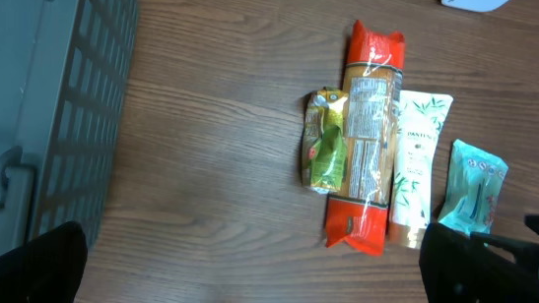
If a robot mixed up left and right and fetched what it thought was the right one of the tube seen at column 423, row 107 and the packet seen at column 322, row 140 in this image, which would it bring, the packet seen at column 322, row 140 or the tube? -> The packet.
If a banner gradually covered the image from the bottom up, which of the teal pouch or the tube would be hidden first? -> The teal pouch.
Is there more horizontal room between the teal pouch and the right edge of the photo than between it and the left edge? -> No.
From the viewpoint of someone facing the lens, which side is the tube on when compared to the packet seen at column 322, row 140, right or left? -> Left.
